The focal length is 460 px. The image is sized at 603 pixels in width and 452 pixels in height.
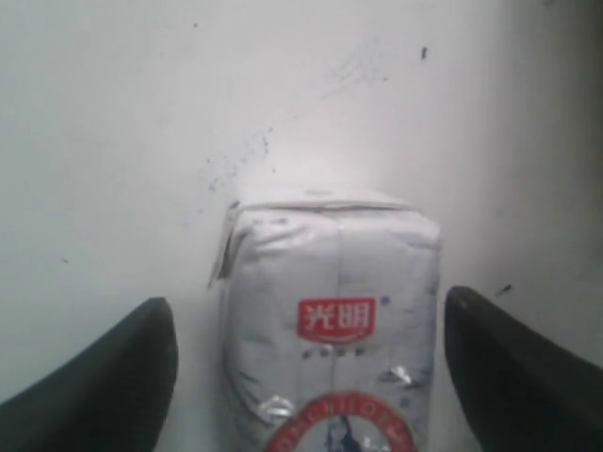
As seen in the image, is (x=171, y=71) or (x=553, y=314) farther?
(x=553, y=314)

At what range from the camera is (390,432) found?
10.3cm

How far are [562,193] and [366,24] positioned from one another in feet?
0.29

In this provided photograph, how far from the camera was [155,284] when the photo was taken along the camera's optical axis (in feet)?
0.44

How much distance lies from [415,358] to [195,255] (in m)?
0.07

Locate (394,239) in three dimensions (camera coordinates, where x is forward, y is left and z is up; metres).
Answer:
(0.101, -0.020, -0.007)

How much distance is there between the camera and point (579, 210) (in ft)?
0.53

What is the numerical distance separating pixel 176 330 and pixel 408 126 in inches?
3.65

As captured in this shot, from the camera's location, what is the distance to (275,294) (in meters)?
0.10

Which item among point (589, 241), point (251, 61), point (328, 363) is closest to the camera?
point (328, 363)

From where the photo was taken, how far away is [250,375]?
102 mm

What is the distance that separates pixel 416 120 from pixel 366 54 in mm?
25

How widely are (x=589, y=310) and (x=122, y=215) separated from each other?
0.16 m

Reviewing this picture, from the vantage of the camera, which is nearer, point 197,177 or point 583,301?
point 197,177

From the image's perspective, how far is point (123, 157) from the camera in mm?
126

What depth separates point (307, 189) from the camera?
0.454 feet

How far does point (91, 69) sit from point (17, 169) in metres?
0.03

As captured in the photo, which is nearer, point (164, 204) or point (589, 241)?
point (164, 204)

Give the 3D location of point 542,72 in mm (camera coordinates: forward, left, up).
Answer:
(146, -75, 41)

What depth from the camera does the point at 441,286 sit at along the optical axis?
0.506 ft

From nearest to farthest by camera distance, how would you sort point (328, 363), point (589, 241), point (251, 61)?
point (328, 363) → point (251, 61) → point (589, 241)

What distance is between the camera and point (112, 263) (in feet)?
0.43

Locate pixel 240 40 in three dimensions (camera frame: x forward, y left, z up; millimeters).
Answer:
(126, 16, 44)
